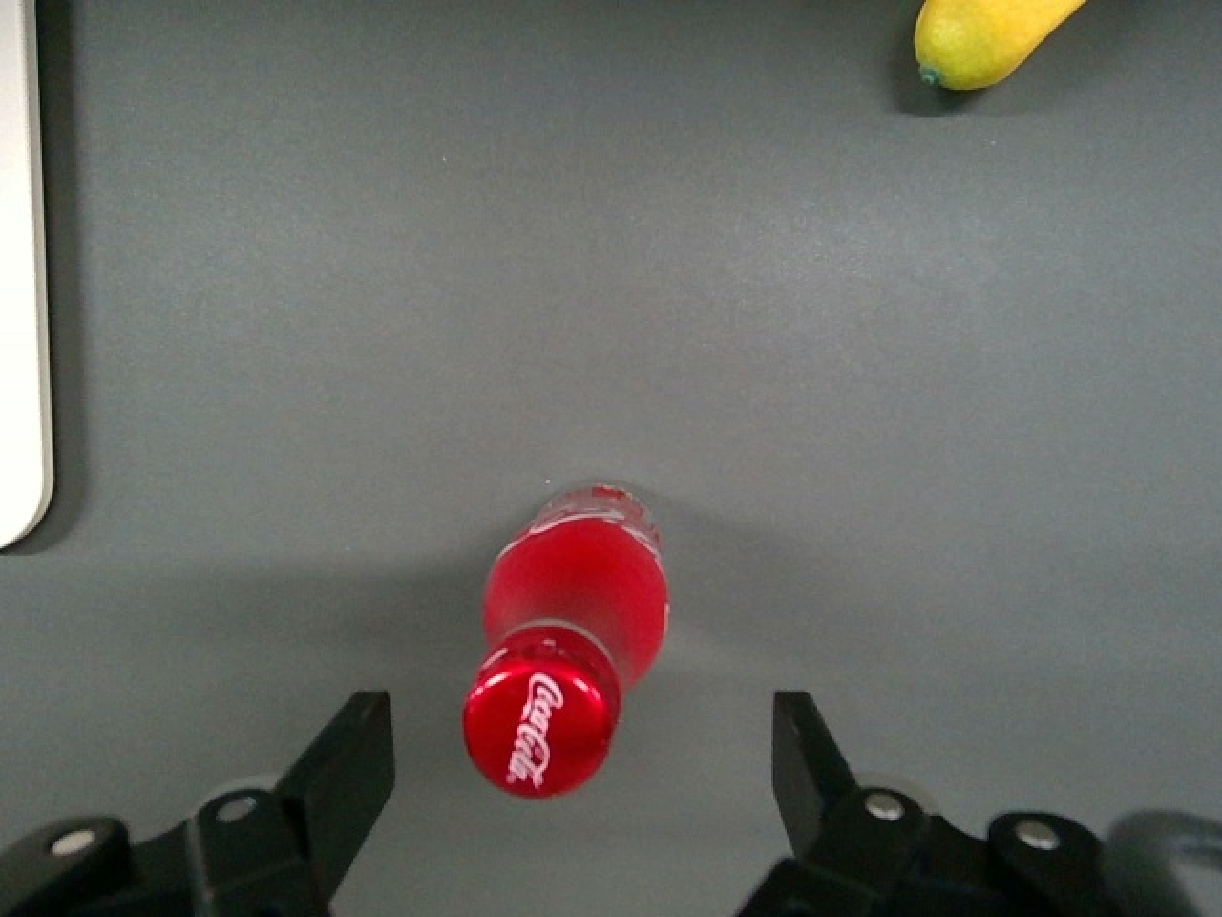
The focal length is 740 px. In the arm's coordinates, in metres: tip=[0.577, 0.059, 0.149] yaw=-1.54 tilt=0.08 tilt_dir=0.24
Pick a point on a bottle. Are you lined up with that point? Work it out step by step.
Bottle: pixel (573, 610)
Spot straight below the gripper: (573, 711)
Error right in the picture ≈ 0.002 m
Error up in the picture ≈ 0.024 m
Picture right, in the arm's axes = (cos(yaw), sin(yaw)) = (cos(-1.54), sin(-1.54)) = (0.031, -1.000)
Picture up, in the arm's axes = (-sin(yaw), cos(yaw)) = (1.000, 0.031)
Move = error right × picture right + error up × picture up = 0.002 × (0.031, -1.000) + 0.024 × (1.000, 0.031) = (0.024, -0.001) m
New position = tip + move = (0.577, 0.059) + (0.024, -0.001) = (0.601, 0.058) m
Distance to move = √(0.024² + (-0.001)²) = 0.024 m
Lined up (within 0.02 m)? 0.024 ≥ 0.02, so no
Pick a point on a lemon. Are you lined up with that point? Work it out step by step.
Lemon: pixel (993, 35)
Spot straight below the gripper: (573, 711)
Error right in the picture ≈ 0.144 m
Error up in the picture ≈ 0.195 m
Picture right, in the arm's axes = (cos(yaw), sin(yaw)) = (cos(-1.54), sin(-1.54)) = (0.031, -1.000)
Picture up, in the arm's axes = (-sin(yaw), cos(yaw)) = (1.000, 0.031)
Move = error right × picture right + error up × picture up = 0.144 × (0.031, -1.000) + 0.195 × (1.000, 0.031) = (0.199, -0.138) m
New position = tip + move = (0.577, 0.059) + (0.199, -0.138) = (0.776, -0.079) m
Distance to move = √(0.199² + (-0.138)²) = 0.242 m
Lined up (within 0.02 m)? 0.242 ≥ 0.02, so no
